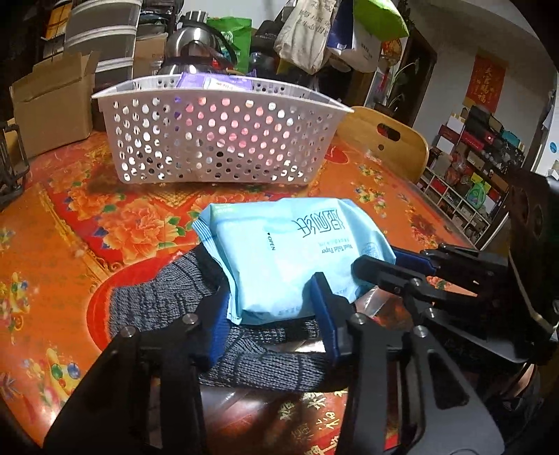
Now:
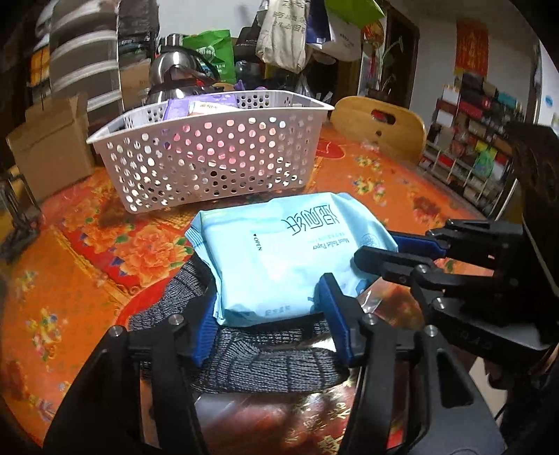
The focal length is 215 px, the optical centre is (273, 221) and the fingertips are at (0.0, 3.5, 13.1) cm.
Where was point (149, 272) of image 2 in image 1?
[135, 248]
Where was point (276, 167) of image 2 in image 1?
[284, 160]
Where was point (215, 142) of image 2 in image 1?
[228, 121]
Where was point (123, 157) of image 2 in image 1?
[127, 120]
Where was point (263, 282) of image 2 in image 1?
[277, 282]
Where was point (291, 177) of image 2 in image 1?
[297, 173]
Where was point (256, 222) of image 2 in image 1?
[269, 221]
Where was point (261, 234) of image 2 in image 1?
[274, 233]
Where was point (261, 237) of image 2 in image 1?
[274, 236]
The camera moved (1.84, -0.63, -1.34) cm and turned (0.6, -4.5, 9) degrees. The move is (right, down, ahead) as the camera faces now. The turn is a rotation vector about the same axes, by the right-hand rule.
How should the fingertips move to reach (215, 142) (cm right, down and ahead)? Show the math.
In image 1: (228, 121)
Lens distortion: small
Without the rotation = (228, 121) rotated by (-0.6, 4.5, -9) degrees = (231, 132)
Disparity in x = 231 - 215 = 16 px
Pixels from centre = 231 - 273 = -42 px
Depth = (focal length * move right - pixels from centre * move ahead) / disparity = (215 * 1.84 - (-42) * (-1.34)) / 16 = (395.6 - 56.28) / 16 = 339.32 / 16 = 21.2 cm
Right of the camera ≈ -6.2 cm
Down from the camera ≈ -8.3 cm
From the fingertips = (right, down, depth) - fingertips = (-6.2, -8.3, 21.2) - (0.0, 3.5, 13.1) = (-6.2, -11.8, 8.1) cm
Between the fingers? no
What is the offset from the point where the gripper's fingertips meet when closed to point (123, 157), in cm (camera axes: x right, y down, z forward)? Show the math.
In image 1: (127, 120)
Lens distortion: too large to triangulate
Estimated depth ≈ 18.7 cm
Right of the camera ≈ -16.6 cm
Down from the camera ≈ -7.0 cm
From the fingertips = (right, down, depth) - fingertips = (-16.6, -7.0, 18.7) - (0.0, 3.5, 13.1) = (-16.6, -10.5, 5.6) cm
Between the fingers? no
